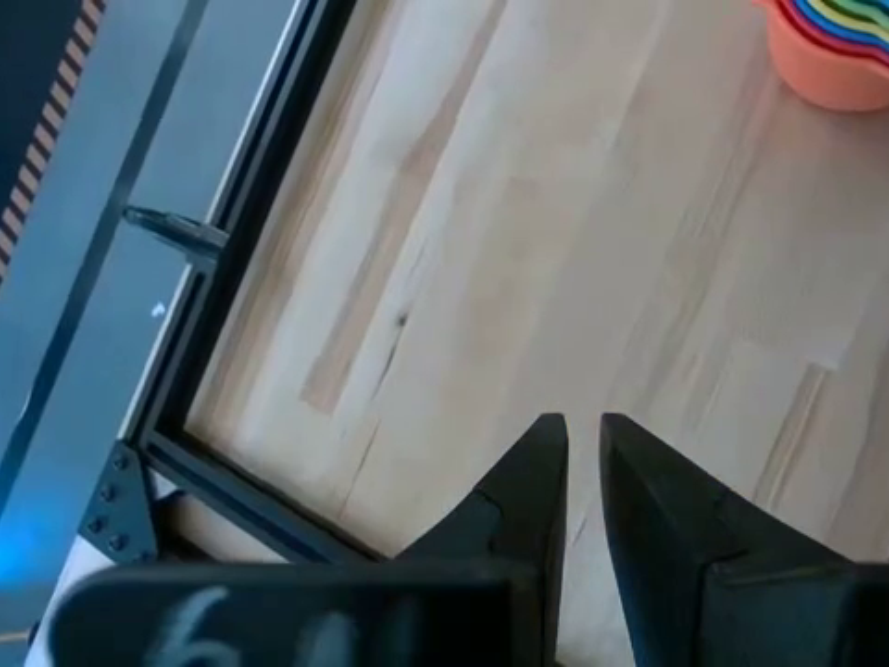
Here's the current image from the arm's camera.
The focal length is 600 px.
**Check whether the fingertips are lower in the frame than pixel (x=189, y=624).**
No.

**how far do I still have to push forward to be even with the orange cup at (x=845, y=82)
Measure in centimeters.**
15.9 cm.

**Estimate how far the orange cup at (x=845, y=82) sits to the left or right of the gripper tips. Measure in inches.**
Right by 4.4 in.

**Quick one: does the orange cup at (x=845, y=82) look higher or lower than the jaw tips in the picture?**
Higher.

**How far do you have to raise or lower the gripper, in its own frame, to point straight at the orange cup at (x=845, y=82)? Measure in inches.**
Up by 2.8 in.

